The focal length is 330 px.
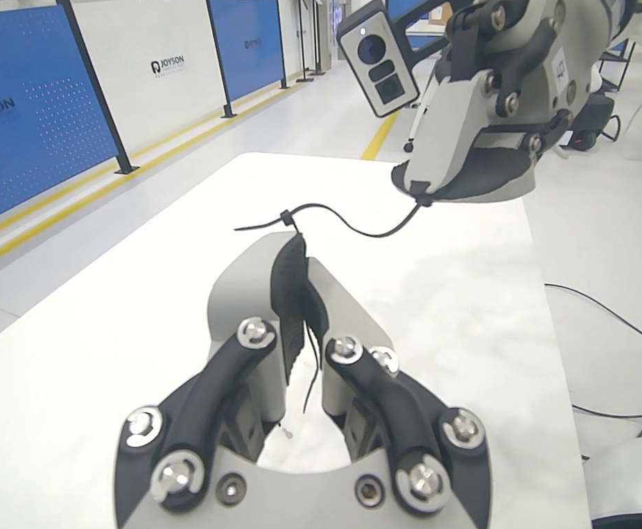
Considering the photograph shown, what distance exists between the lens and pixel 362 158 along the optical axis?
227.9 centimetres

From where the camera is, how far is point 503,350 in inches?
13.07

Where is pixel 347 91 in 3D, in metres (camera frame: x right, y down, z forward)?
(0.307, -1.983, 3.772)

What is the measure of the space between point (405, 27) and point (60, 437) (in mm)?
420

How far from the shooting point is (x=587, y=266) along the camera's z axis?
52.84 inches

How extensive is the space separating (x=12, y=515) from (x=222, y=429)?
0.30 m

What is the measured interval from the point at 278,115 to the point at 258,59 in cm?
87.9

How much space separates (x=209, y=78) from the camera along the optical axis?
2.91 m

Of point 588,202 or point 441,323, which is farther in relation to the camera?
point 588,202

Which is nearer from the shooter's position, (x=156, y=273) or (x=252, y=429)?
(x=252, y=429)

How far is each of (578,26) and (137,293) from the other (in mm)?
466

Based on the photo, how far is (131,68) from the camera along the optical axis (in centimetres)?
213.9

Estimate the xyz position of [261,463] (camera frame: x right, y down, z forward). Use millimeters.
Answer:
(-47, 157, 257)

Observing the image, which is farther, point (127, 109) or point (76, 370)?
point (127, 109)

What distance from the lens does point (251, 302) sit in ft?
0.31

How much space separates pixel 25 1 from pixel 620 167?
3.50 metres

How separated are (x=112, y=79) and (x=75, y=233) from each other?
1108 mm

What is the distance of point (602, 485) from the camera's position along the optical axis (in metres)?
0.49

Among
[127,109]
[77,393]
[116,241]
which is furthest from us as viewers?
[127,109]

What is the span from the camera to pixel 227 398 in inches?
2.99

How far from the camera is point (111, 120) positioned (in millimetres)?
2069

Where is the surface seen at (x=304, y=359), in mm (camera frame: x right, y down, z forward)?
(-16, 95, 334)

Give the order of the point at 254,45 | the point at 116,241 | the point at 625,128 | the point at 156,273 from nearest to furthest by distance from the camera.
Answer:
the point at 156,273, the point at 116,241, the point at 625,128, the point at 254,45
